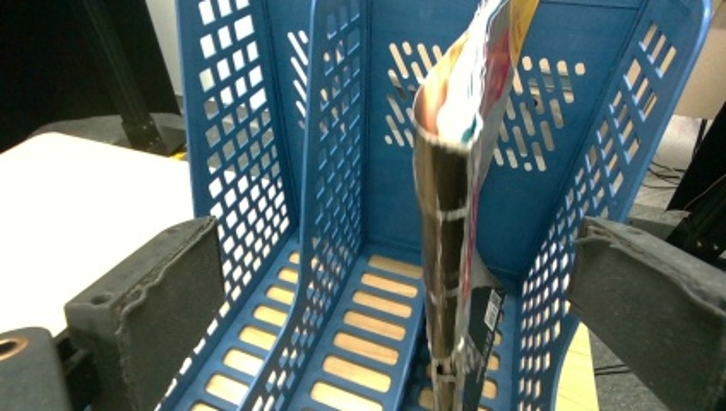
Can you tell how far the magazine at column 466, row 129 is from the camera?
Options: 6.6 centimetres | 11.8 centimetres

6.6 centimetres

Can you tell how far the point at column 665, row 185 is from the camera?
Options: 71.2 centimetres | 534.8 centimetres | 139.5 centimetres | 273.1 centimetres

139.5 centimetres

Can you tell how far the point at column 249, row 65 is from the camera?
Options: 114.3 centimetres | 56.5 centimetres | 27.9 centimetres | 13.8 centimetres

27.9 centimetres

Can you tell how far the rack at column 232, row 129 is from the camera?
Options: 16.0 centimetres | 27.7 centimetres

27.7 centimetres

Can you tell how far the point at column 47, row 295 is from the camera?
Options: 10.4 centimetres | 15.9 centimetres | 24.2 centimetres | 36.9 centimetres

36.9 centimetres

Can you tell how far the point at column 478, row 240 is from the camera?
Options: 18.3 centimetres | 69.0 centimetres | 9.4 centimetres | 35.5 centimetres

35.5 centimetres

